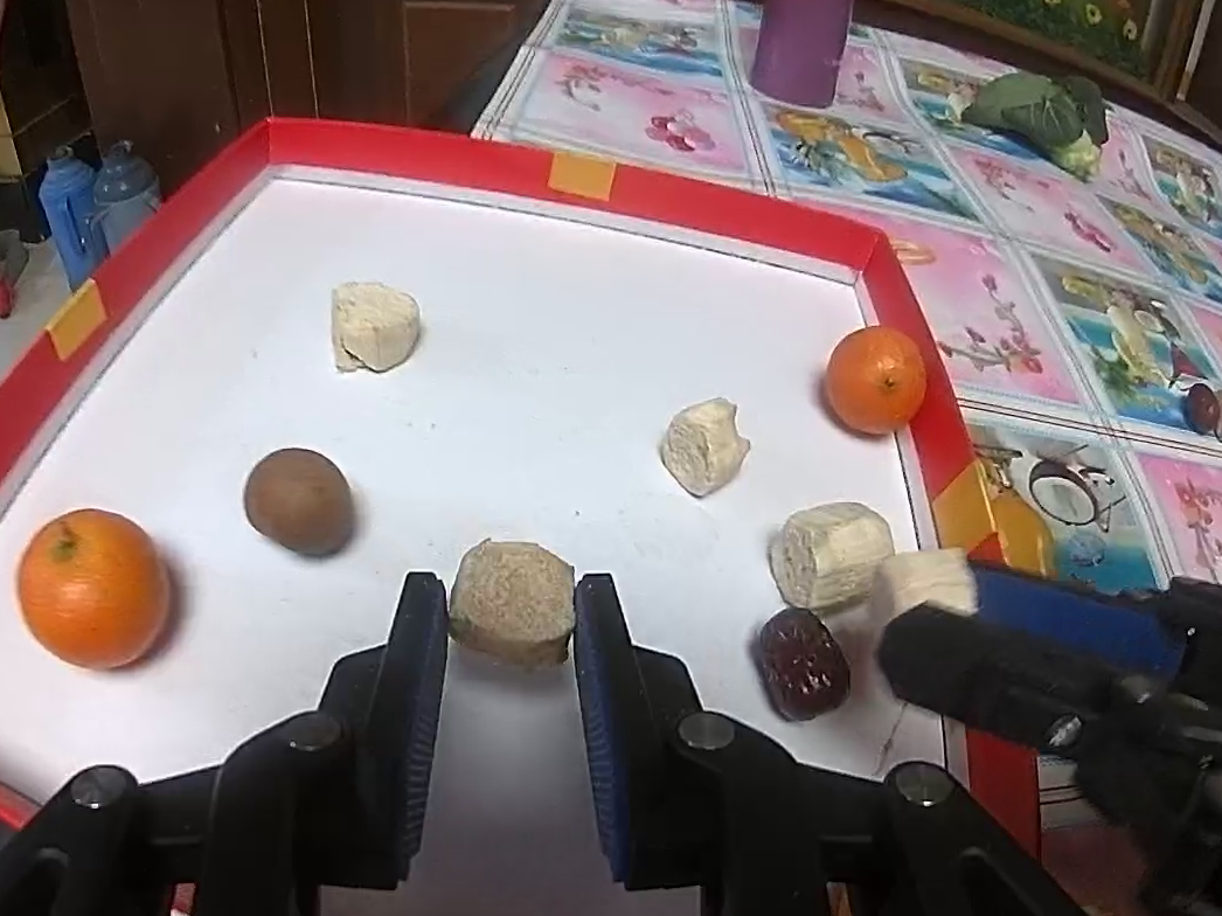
For the brown round fruit at (298, 500) to get to the red-rimmed white tray at (590, 299), it must be dragged across the image to the right.
Against the brown round fruit at (298, 500), in depth from the camera, the red-rimmed white tray at (590, 299) is farther.
Vertical direction in the photo, the red-rimmed white tray at (590, 299) to the brown round fruit at (298, 500): down.
